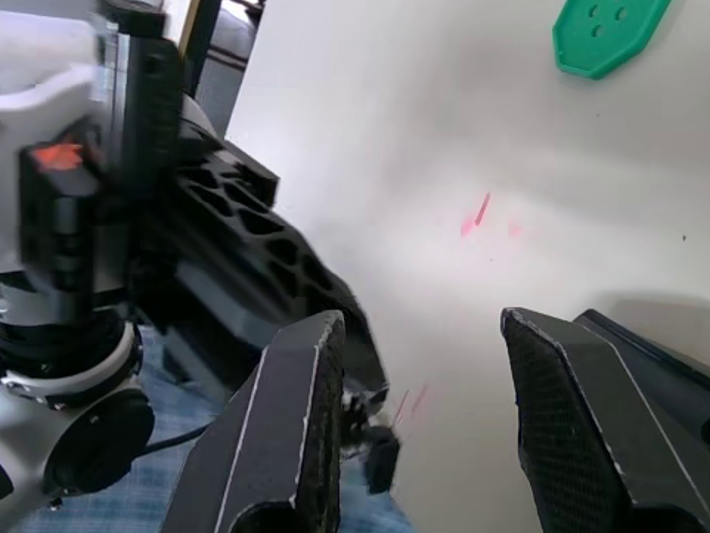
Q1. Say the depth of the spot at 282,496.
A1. ~5.7 cm

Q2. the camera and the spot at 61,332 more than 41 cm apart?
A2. No

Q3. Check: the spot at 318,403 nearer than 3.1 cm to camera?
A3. No

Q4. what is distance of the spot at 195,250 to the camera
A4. ~13.3 cm

